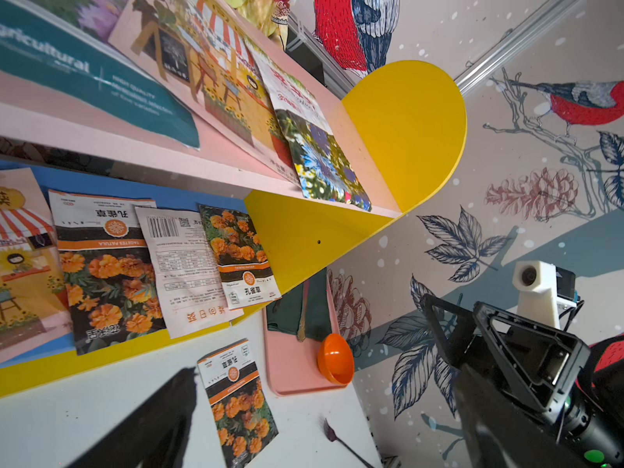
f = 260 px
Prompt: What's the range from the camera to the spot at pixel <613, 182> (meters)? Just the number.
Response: 0.489

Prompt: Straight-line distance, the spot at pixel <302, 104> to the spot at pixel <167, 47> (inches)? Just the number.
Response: 5.1

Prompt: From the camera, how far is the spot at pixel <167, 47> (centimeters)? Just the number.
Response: 12.6

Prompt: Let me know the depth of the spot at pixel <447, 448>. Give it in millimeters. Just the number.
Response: 651

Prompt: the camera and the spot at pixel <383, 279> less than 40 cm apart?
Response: no

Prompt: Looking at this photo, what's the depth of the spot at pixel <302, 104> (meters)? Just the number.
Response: 0.239

